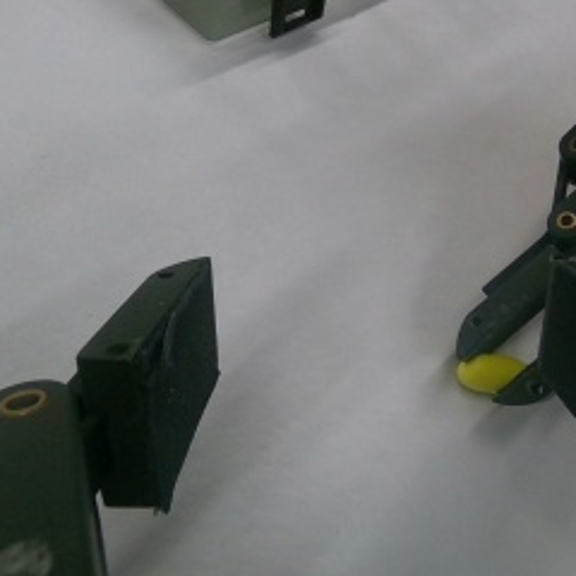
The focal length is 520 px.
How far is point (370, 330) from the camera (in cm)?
15.9
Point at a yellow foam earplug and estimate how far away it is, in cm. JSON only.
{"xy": [490, 370], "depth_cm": 15.3}
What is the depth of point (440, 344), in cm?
16.5
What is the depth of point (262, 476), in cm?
12.9
